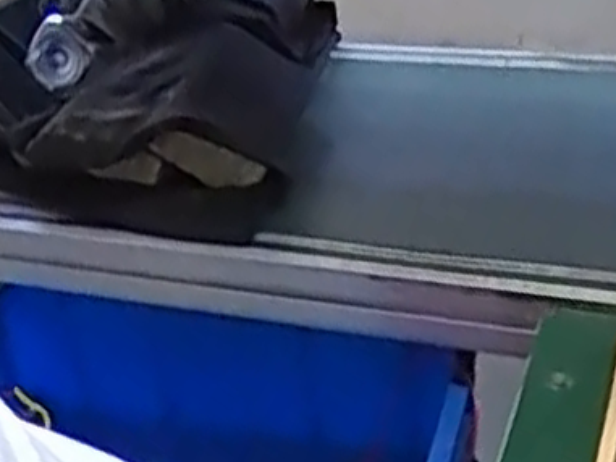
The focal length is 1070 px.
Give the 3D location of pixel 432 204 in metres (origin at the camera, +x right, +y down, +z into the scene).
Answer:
(0.125, -0.027, 1.076)

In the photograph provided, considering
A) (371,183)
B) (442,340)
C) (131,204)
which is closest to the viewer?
(442,340)

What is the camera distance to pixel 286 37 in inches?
42.84

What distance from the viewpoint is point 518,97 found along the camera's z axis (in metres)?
1.154

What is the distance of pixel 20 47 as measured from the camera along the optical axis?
1030 mm

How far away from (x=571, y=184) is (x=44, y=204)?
476 millimetres

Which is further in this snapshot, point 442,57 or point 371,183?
point 442,57

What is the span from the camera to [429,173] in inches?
43.13

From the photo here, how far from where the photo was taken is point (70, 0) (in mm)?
1092

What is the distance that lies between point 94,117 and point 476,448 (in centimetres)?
42.3

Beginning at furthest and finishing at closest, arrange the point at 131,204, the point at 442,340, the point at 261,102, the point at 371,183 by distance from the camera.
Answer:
the point at 371,183 → the point at 261,102 → the point at 131,204 → the point at 442,340

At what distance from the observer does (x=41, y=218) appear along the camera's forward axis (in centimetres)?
92.1

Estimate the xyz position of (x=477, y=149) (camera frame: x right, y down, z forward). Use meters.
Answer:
(0.172, -0.083, 1.087)

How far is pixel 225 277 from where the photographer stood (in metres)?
0.873

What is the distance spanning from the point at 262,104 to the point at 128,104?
0.457 feet

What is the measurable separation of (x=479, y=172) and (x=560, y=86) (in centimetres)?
17.9

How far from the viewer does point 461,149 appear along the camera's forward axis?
3.601ft

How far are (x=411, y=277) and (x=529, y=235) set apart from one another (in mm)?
231

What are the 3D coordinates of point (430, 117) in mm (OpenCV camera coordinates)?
(133, -124, 1165)

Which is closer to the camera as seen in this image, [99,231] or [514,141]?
[99,231]

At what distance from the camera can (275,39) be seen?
1.080 meters

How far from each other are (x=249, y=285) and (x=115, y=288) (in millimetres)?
132

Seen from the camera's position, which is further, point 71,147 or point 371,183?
point 371,183
